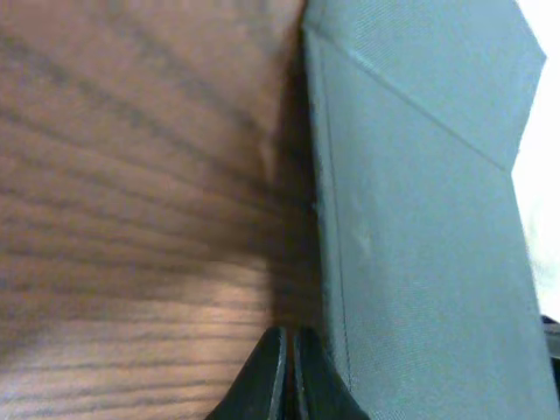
Input: Looking at this photo, what's the depth of pixel (352, 130)?
[1] 4.9 centimetres [2] 7.7 centimetres [3] 12.1 centimetres [4] 3.2 centimetres
Output: 3
Input: please estimate depth for the teal lid near (424, 210)
[1] 7.7 centimetres [2] 29.5 centimetres [3] 57.6 centimetres [4] 15.1 centimetres
Output: 4
Input: Judge whether pixel (385, 347) lies more than 9 centimetres away from the camera.
[1] Yes [2] No
Output: 1
Input: Report the depth value at pixel (114, 392).
[1] 40.6 centimetres [2] 4.6 centimetres [3] 9.5 centimetres [4] 19.6 centimetres
Output: 3
Input: I want to know how far pixel (1, 240) is from the camera.
[1] 14.5 centimetres [2] 7.2 centimetres
Output: 2
Input: Let me know whether pixel (154, 124) is farther from the camera than 10 centimetres.
[1] No [2] Yes
Output: 1
Input: From where this photo was taken, how far away is pixel (286, 71)?
[1] 20.8 centimetres [2] 10.5 centimetres [3] 80.9 centimetres [4] 41.0 centimetres
Output: 2
Input: Checking: how far is the teal lid near (424, 210) from pixel (114, 392)?
[1] 12.3 centimetres [2] 21.0 centimetres
Output: 1
